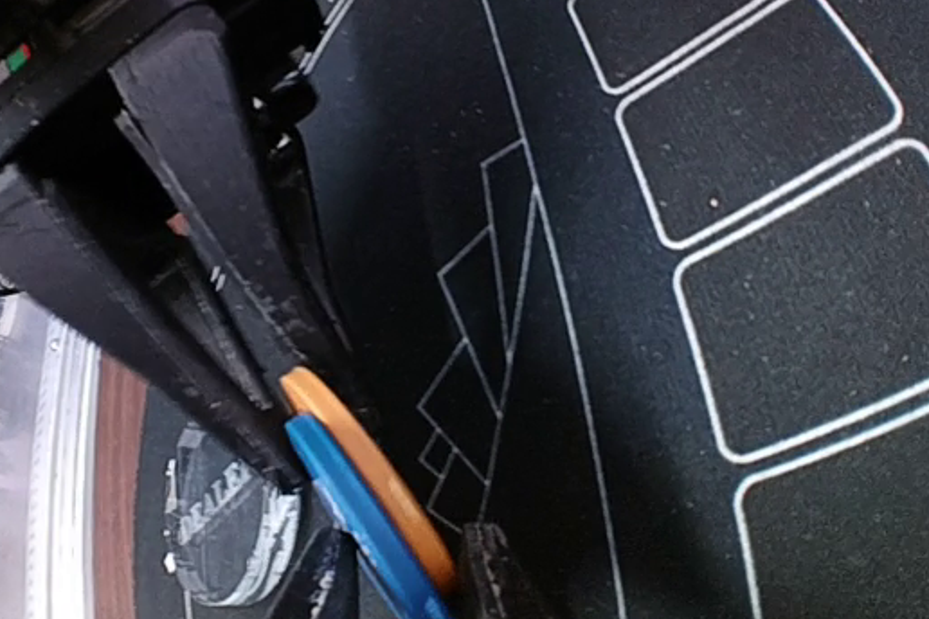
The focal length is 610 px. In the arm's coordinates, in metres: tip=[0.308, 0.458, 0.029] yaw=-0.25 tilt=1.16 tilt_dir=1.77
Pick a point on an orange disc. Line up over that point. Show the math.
Orange disc: at (305, 389)
Going straight down, the gripper lands at: (462, 551)
Error right in the picture ~ 0.000 m
Error up in the picture ~ 0.025 m
Picture right, in the arm's axes = (cos(yaw), sin(yaw)) = (cos(-0.25), sin(-0.25)) = (0.969, -0.247)
Picture up, in the arm's axes = (-sin(yaw), cos(yaw)) = (0.247, 0.969)
Move = error right * picture right + error up * picture up = 0.000 * (0.969, -0.247) + 0.025 * (0.247, 0.969) = (0.006, 0.024) m
Target = tip + move = (0.308, 0.458) + (0.006, 0.024) = (0.314, 0.482) m
Length of the move = sqrt(0.006**2 + 0.024**2) = 0.025 m
Lined up already (within 0.02 m)? 0.025 >= 0.02, so no
